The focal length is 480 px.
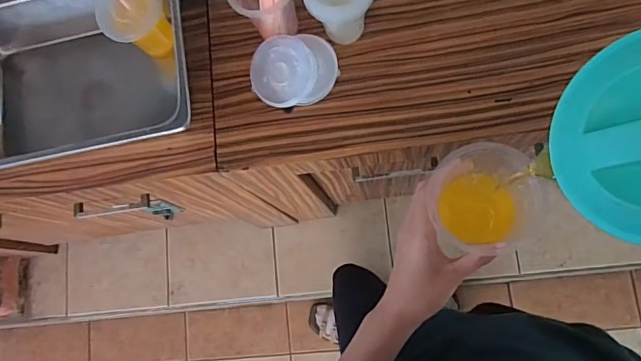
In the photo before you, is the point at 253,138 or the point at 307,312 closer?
the point at 253,138

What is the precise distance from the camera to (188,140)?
27.51 inches

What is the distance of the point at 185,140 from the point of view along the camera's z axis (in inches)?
27.50

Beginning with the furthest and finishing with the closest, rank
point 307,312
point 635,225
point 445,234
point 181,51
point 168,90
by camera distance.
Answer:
1. point 307,312
2. point 168,90
3. point 181,51
4. point 445,234
5. point 635,225

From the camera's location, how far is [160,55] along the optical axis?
710 mm

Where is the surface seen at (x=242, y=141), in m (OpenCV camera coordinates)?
(-0.112, -0.055, 0.693)

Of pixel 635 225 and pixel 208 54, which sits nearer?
pixel 635 225

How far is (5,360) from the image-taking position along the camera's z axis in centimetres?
133.5

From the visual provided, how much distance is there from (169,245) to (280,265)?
0.304 meters

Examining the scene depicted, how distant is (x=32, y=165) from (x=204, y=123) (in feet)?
0.867

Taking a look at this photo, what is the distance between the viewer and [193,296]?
123.2 centimetres

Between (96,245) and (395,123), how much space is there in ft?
3.200

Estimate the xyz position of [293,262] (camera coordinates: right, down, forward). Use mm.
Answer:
(-69, 211, 1227)

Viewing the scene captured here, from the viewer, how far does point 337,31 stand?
656 millimetres

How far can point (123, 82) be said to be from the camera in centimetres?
70.9

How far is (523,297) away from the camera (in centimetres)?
122.1

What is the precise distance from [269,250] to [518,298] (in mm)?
646

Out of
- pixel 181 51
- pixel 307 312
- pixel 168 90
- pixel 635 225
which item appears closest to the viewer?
pixel 635 225

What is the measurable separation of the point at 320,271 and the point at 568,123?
0.977 m

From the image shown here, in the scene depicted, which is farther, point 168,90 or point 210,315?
point 210,315

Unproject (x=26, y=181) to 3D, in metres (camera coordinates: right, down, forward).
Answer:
(-0.438, 0.003, 0.712)

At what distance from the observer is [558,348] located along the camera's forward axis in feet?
1.339

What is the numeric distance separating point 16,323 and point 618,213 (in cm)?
143.8
